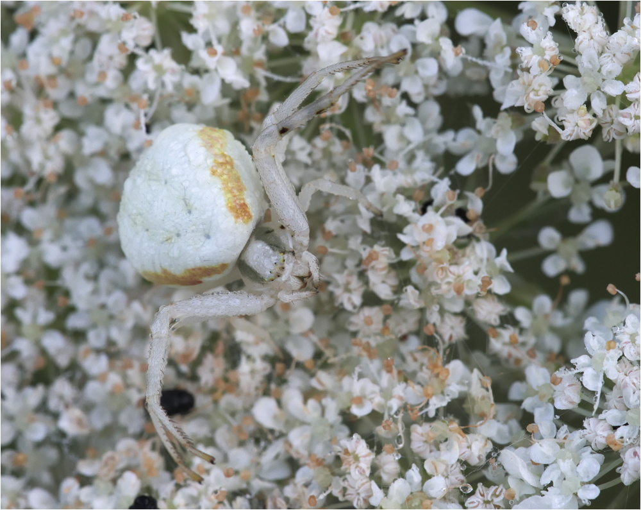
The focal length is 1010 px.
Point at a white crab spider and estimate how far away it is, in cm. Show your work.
Location: (220, 224)
Edge pixels: (147, 407), (320, 70)
Apparent size = sqrt((320 - 147)^2 + (407 - 70)^2) = 379 px
Real size ≈ 1.7 cm
Distance = focal length * real size / apparent size = 1010 * 1.7 / 379 = 4.5 cm
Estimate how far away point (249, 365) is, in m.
0.05
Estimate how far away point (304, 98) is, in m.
0.04
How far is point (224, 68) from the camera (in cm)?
4.8
